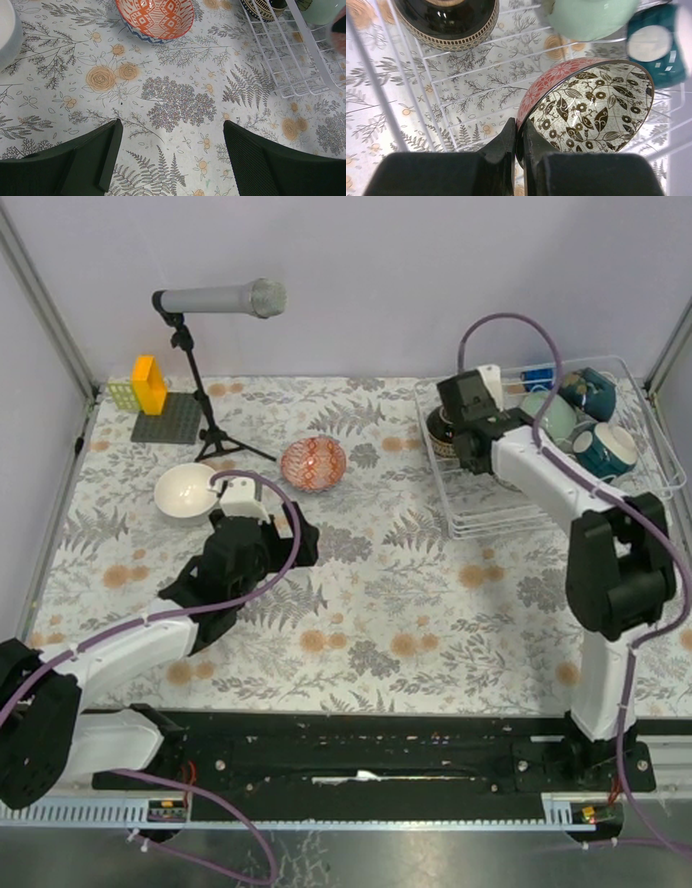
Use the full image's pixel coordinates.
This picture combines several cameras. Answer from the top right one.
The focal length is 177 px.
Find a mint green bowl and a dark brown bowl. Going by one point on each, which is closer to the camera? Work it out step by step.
Mint green bowl: pixel (591, 16), depth ≈ 18.9 cm
Dark brown bowl: pixel (448, 20), depth ≈ 16.1 cm
Depths: 16.1 < 18.9
Closer to the camera: dark brown bowl
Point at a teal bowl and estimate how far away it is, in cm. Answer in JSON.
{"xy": [656, 49], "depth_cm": 20.1}
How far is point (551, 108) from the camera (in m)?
0.167
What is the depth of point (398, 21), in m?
0.214
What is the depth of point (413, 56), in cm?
22.3
